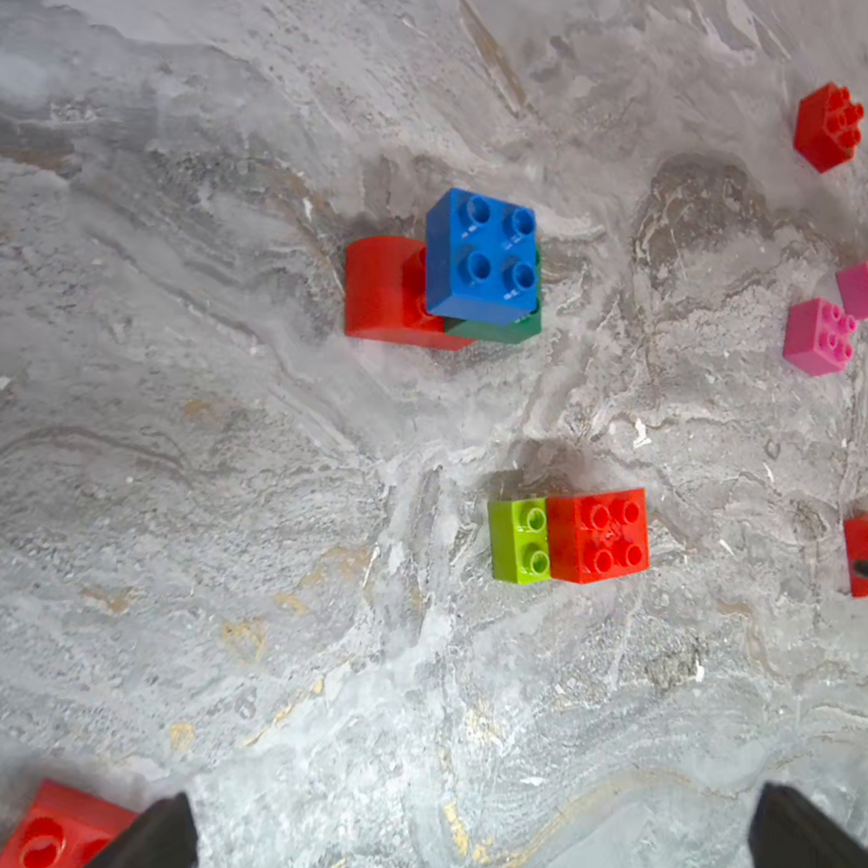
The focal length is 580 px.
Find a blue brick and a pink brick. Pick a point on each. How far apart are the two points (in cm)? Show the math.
Blue brick: pixel (481, 230), depth ~ 17.9 cm
Pink brick: pixel (815, 335), depth ~ 32.8 cm
Offset in the image plane ~ 19.0 cm
Depth offset = 32.8 - 17.9 = 14.9 cm
Straight-line distance = sqrt(offset in the image plane**2 + depth offset**2) = sqrt(19.0**2 + 14.9**2) = 24.1 cm
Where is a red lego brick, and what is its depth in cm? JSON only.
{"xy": [70, 823], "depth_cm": 15.9}
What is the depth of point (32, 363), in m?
0.17
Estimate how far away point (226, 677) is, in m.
0.20
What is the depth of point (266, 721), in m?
0.20
